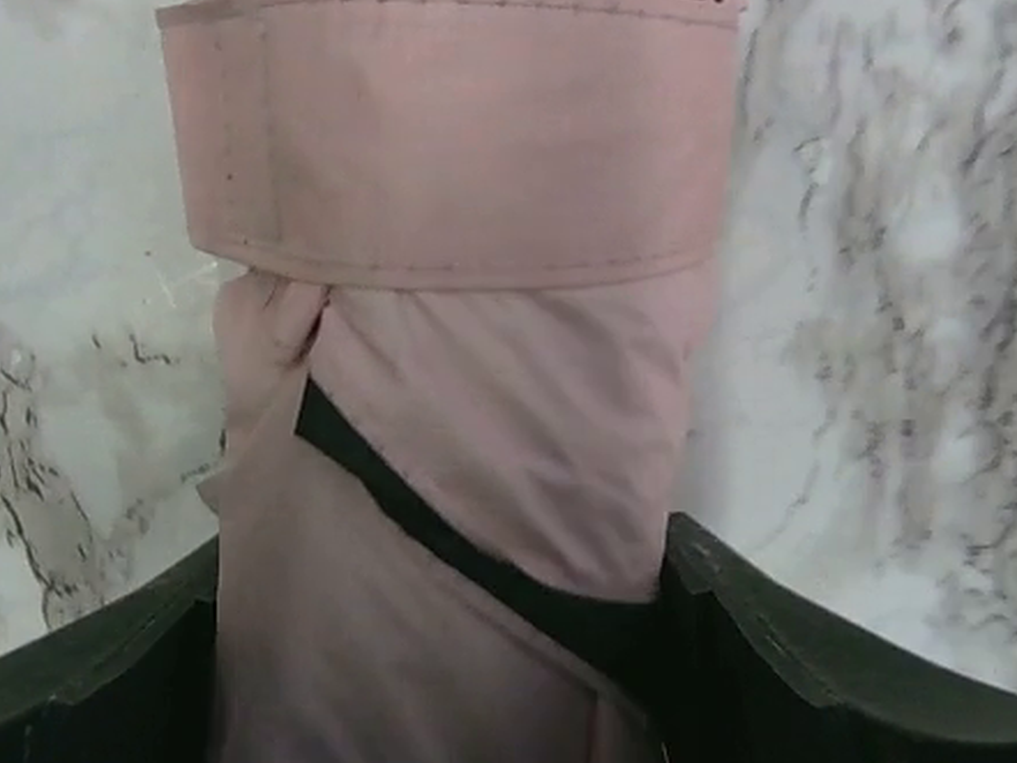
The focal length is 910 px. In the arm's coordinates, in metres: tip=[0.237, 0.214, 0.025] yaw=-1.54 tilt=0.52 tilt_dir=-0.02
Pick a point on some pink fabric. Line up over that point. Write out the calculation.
Pink fabric: at (462, 93)
Where the gripper would land: (465, 534)
Gap right in the picture ≈ 0.002 m
Gap up in the picture ≈ 0.068 m
Picture right, in the arm's axes = (cos(yaw), sin(yaw)) = (cos(-1.54), sin(-1.54)) = (0.031, -1.000)
Picture up, in the arm's axes = (-sin(yaw), cos(yaw)) = (1.000, 0.031)
Move = gap right · picture right + gap up · picture up = 0.002 · (0.031, -1.000) + 0.068 · (1.000, 0.031) = (0.068, 0.000) m
Goal = tip + move = (0.237, 0.214) + (0.068, 0.000) = (0.305, 0.214) m
Length of the move = √(0.068² + 0.000²) = 0.068 m
Lined up before moving (within 0.02 m)? 0.068 ≥ 0.02, so no
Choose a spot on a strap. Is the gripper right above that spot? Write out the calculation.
Strap: at (612, 635)
Where the gripper would land: (465, 534)
Gap right in the picture ≈ 0.017 m
Gap up in the picture ≈ 0.009 m, after correcting for the viewing angle (in raw pixels, the point is below the landing spot)
Picture right, in the arm's axes = (cos(yaw), sin(yaw)) = (cos(-1.54), sin(-1.54)) = (0.031, -1.000)
Picture up, in the arm's axes = (-sin(yaw), cos(yaw)) = (1.000, 0.031)
Move = gap right · picture right + gap up · picture up = 0.017 · (0.031, -1.000) + 0.009 · (1.000, 0.031) = (0.010, -0.017) m
Goal = tip + move = (0.237, 0.214) + (0.010, -0.017) = (0.247, 0.197) m
Length of the move = √(0.010² + (-0.017)²) = 0.01972 m
Lined up (within 0.02 m)? 0.01972 < 0.02, so yes
